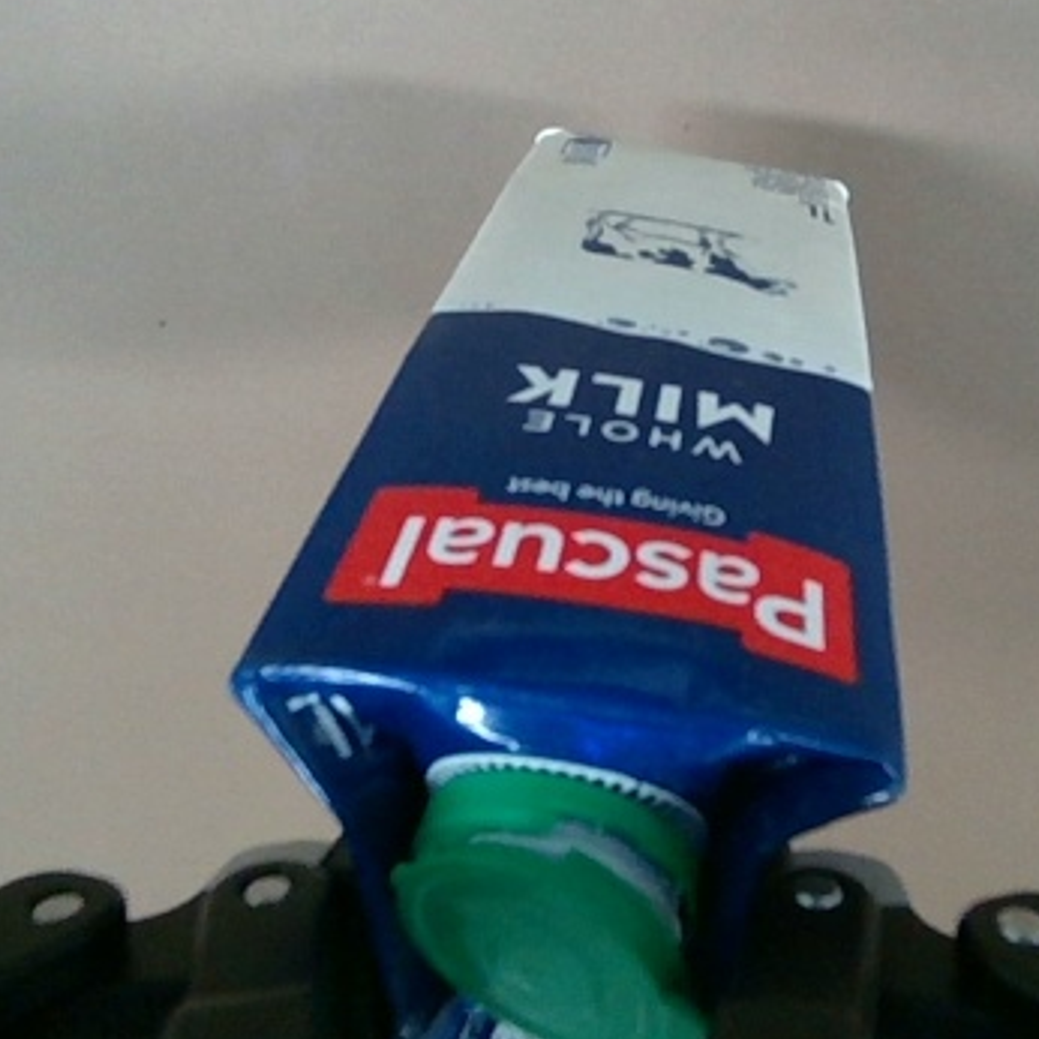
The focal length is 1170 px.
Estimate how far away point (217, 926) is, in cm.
11.2
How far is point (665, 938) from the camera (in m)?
0.11
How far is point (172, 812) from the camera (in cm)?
52.7
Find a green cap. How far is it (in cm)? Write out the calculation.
Location: (551, 944)
Edge pixels: (416, 847), (682, 959)
Size in the image = sqrt((682 - 416)^2 + (959 - 847)^2) = 289 px
True size ≈ 2.8 cm
Depth = focal length * true size / size in the image = 1170 * 2.8 / 289 = 11.3 cm
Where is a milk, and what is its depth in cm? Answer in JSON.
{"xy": [623, 521], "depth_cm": 13.0}
